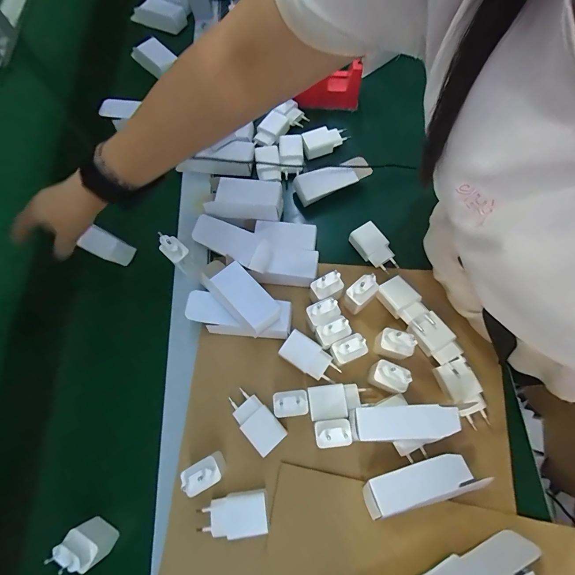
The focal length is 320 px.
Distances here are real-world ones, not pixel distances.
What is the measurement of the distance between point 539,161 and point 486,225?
56 mm

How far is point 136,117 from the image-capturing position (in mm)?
307

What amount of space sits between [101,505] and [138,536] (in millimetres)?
73

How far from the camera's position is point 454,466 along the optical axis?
0.341 meters

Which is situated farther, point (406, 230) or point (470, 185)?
point (406, 230)

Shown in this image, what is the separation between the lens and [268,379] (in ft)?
1.371

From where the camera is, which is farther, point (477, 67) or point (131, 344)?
point (131, 344)

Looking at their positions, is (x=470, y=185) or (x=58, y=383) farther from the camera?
(x=58, y=383)

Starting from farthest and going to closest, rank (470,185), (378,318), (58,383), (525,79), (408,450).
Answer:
(58,383) > (378,318) > (408,450) > (470,185) > (525,79)

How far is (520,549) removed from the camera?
32.1 centimetres

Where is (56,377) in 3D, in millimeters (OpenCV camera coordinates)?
(-352, 137, 487)

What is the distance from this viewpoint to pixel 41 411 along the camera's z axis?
0.481 metres

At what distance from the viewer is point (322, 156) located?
0.542 meters

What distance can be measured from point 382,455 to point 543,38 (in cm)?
39.3

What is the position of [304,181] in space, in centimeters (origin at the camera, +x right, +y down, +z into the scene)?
(2.5, -16.3, 49.2)

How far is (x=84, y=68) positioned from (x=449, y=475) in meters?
1.035

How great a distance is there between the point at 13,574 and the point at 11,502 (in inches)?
3.39

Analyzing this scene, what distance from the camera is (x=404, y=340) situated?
371 mm

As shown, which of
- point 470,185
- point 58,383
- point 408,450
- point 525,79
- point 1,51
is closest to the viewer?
point 525,79

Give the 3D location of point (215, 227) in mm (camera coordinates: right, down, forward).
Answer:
(-105, -88, 469)

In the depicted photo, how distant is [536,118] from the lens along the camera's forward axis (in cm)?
17.0

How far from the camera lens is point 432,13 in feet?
0.656

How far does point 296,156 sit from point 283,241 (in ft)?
0.534
